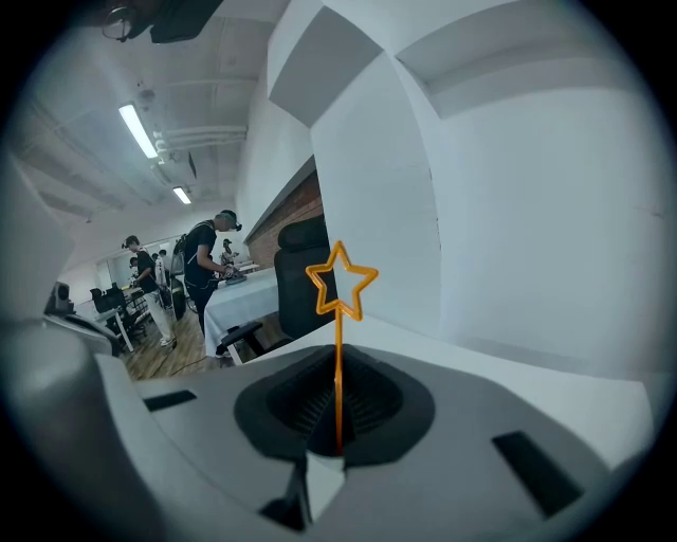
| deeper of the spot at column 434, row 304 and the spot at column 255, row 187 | The spot at column 255, row 187. |
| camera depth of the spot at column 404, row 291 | 0.37 m. |
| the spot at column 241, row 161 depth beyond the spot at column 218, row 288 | 0.83 m. |
